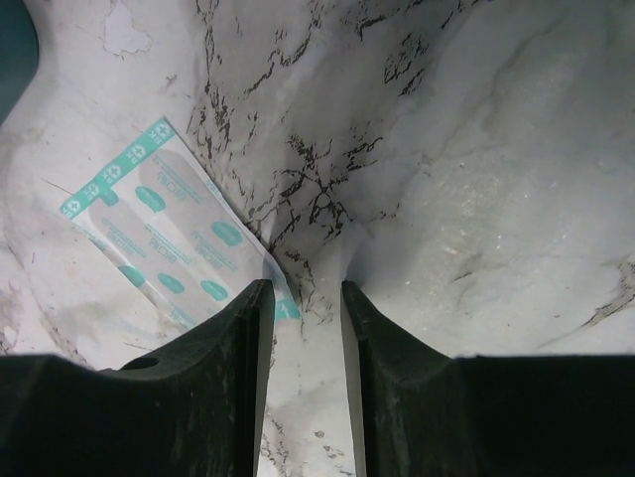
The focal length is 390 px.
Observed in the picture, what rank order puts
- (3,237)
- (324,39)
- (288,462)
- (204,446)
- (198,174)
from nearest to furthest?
(204,446), (324,39), (198,174), (3,237), (288,462)

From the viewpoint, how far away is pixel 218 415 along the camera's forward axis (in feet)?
0.25

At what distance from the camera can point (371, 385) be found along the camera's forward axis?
0.06 meters

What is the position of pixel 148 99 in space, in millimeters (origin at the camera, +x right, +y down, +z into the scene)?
(-56, -46, 126)

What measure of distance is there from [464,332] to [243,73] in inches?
4.81

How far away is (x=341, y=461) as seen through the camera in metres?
0.21

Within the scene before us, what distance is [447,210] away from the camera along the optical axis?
0.13 meters

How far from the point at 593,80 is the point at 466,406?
10.8 centimetres

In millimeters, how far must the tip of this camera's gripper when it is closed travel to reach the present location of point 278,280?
12

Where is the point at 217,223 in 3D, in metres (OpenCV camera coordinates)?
(-0.038, -0.007, 0.145)

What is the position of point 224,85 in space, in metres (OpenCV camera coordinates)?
(-0.030, -0.048, 0.120)

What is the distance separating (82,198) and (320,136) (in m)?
0.10

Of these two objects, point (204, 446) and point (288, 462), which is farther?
point (288, 462)

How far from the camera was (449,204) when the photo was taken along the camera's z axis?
126 millimetres

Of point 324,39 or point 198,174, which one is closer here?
point 324,39

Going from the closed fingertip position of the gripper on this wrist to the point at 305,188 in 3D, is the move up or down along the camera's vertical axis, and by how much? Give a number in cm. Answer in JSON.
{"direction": "up", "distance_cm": 3.7}

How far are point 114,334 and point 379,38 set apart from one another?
0.577 ft

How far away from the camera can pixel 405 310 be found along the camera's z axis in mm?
151

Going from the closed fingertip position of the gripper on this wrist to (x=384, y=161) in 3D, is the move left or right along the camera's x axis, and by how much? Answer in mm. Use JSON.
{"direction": "right", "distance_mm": 26}

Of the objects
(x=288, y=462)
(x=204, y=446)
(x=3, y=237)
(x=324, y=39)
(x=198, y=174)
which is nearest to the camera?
(x=204, y=446)

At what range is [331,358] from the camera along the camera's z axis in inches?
6.74

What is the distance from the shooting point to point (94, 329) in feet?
0.62

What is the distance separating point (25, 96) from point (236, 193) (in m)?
0.08

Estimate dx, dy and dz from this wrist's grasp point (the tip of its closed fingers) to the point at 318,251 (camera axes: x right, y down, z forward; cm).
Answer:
(0.5, -1.6, -0.5)

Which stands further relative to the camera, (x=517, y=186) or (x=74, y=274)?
(x=74, y=274)

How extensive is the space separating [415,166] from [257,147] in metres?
0.05

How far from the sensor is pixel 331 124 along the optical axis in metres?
0.12
